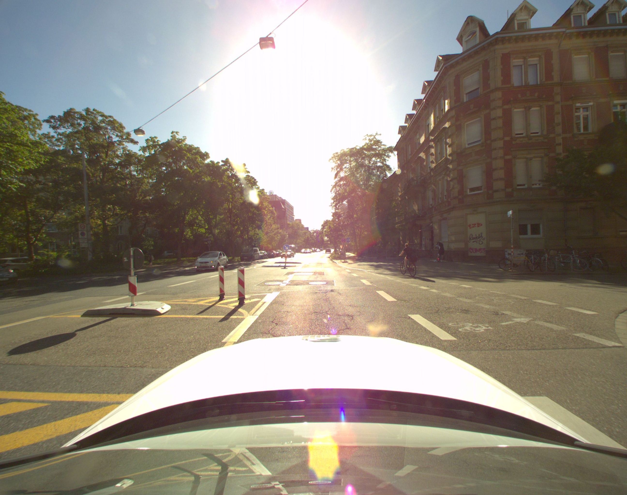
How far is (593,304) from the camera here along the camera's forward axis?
562cm

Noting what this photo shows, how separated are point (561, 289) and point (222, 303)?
1073cm

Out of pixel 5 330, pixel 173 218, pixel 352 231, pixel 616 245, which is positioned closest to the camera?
pixel 5 330

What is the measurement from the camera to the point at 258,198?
31.8m

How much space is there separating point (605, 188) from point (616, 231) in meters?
4.95

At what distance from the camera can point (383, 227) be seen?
29446mm

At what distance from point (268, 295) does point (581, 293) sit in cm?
934

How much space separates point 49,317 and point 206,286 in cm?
450

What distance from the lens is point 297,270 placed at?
1652 cm

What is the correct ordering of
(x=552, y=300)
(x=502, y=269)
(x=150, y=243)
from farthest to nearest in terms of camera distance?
(x=150, y=243) > (x=502, y=269) > (x=552, y=300)

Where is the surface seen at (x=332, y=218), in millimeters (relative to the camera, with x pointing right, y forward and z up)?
(2551, 40152, 4699)

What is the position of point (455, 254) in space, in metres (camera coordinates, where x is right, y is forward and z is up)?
(10.87, 18.60, -0.65)

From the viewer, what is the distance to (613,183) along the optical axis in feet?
38.7

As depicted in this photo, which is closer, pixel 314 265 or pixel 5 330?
pixel 5 330

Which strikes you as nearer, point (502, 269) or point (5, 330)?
point (5, 330)

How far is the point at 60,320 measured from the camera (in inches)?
206

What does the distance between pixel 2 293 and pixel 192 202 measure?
50.7 feet

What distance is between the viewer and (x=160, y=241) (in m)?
61.5

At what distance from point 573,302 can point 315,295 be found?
6777mm

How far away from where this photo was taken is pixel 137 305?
5.95 meters

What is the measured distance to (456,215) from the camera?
18.6 meters

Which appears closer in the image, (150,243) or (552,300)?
(552,300)

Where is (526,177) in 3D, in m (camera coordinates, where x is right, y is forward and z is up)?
(14.61, 16.45, 4.77)
